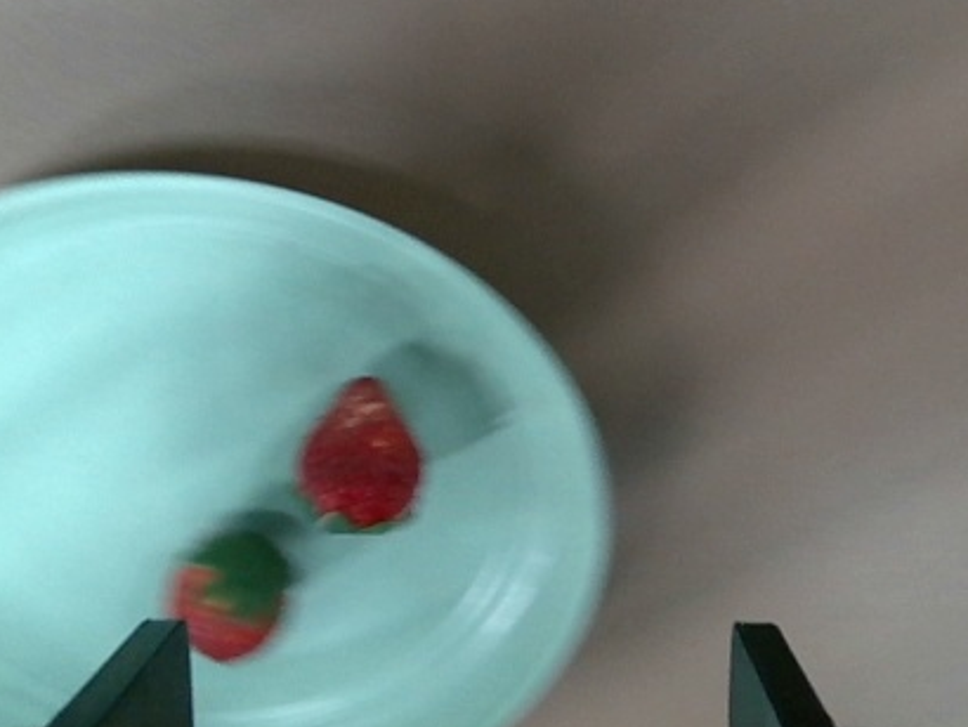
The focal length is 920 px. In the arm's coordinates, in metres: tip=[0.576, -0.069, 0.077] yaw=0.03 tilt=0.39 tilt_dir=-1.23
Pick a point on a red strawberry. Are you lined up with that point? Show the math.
Red strawberry: at (360, 461)
Going straight down, the gripper lands at: (441, 407)
Gap right in the picture ~ -0.020 m
Gap up in the picture ~ 0.003 m
Picture right, in the arm's axes = (cos(yaw), sin(yaw)) = (cos(0.03), sin(0.03)) = (1.000, 0.030)
Picture up, in the arm's axes = (-sin(yaw), cos(yaw)) = (-0.030, 1.000)
Move = gap right * picture right + gap up * picture up = -0.020 * (1.000, 0.030) + 0.003 * (-0.030, 1.000) = (-0.020, 0.002) m
Goal = tip + move = (0.576, -0.069) + (-0.020, 0.002) = (0.556, -0.067) m
Length of the move = sqrt((-0.020)**2 + 0.002**2) = 0.02010 m
Lined up (within 0.02 m)? 0.02010 >= 0.02, so no
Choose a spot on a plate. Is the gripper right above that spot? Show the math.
Plate: at (60, 374)
Going straight down, the gripper lands at: (441, 407)
Gap right in the picture ~ -0.090 m
Gap up in the picture ~ 0.018 m
Picture right, in the arm's axes = (cos(yaw), sin(yaw)) = (cos(0.03), sin(0.03)) = (1.000, 0.030)
Picture up, in the arm's axes = (-sin(yaw), cos(yaw)) = (-0.030, 1.000)
Move = gap right * picture right + gap up * picture up = -0.090 * (1.000, 0.030) + 0.018 * (-0.030, 1.000) = (-0.091, 0.015) m
Goal = tip + move = (0.576, -0.069) + (-0.091, 0.015) = (0.485, -0.054) m
Length of the move = sqrt((-0.091)**2 + 0.015**2) = 0.092 m
Lined up (within 0.02 m)? 0.092 >= 0.02, so no
